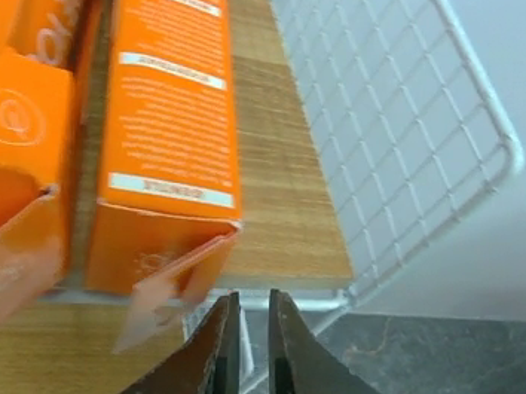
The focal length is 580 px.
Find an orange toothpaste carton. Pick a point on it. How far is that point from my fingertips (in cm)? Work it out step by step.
Where the fingertips would meet: at (253, 305), depth ≈ 14.9 cm
Orange toothpaste carton: at (167, 223), depth ≈ 12.3 cm
Ahead = object depth - fingertip depth = 12.3 - 14.9 = -2.6 cm
Right of the fingertips ≈ -1.8 cm
Down from the fingertips ≈ -2.0 cm
Distance = √(ahead² + right² + down²) = √((-2.6)² + (-1.8)² + (-2.0)²) = 3.7 cm
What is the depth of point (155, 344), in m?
0.32
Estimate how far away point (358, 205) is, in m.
0.19
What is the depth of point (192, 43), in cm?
15.2
